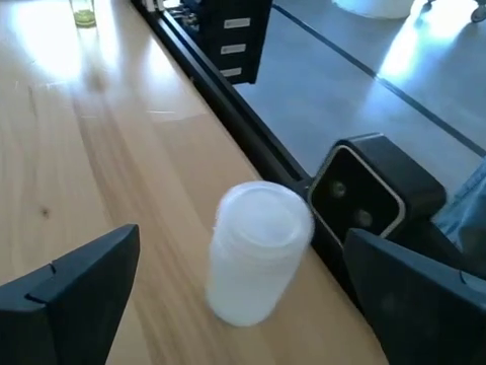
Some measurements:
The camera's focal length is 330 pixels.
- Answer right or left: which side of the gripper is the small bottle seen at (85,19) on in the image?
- left
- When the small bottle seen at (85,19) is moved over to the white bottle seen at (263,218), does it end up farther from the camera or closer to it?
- closer
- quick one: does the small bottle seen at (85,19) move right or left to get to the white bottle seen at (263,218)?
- right
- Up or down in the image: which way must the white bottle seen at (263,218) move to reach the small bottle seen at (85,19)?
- up
